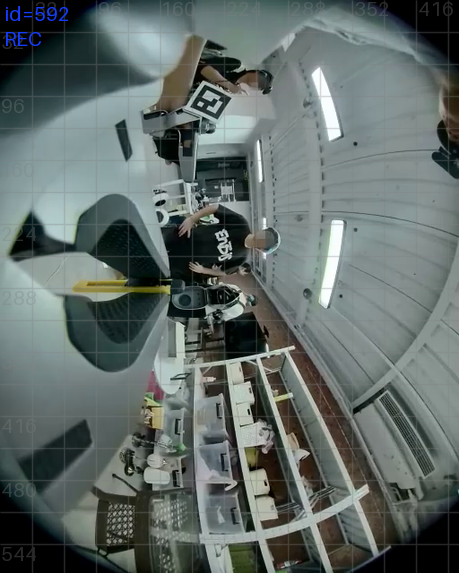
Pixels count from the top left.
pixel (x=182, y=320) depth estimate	10.9 ft
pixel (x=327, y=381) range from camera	5.5 ft
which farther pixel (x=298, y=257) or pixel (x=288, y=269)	pixel (x=288, y=269)
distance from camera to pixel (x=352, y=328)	5.2 ft
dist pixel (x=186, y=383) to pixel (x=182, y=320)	5.9 ft
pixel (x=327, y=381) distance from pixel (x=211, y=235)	9.0 ft
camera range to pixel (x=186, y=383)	5.6 ft
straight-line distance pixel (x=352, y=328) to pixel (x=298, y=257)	6.4 ft
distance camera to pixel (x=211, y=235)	3.6 ft
